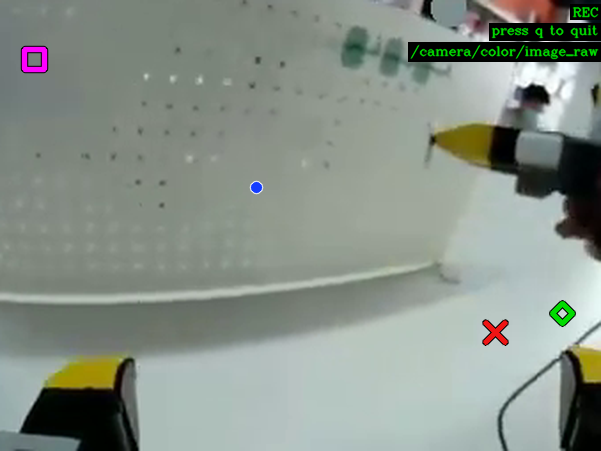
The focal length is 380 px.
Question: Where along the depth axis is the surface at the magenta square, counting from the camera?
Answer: approximately 9.5 inches

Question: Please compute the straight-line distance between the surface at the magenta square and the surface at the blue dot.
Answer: approximately 10.4 inches

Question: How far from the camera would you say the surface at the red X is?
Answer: approximately 19.1 inches

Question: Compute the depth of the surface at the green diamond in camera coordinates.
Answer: approximately 21.4 inches

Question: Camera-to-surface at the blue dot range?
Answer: approximately 15.9 inches

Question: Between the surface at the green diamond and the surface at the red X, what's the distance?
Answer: approximately 7.5 inches

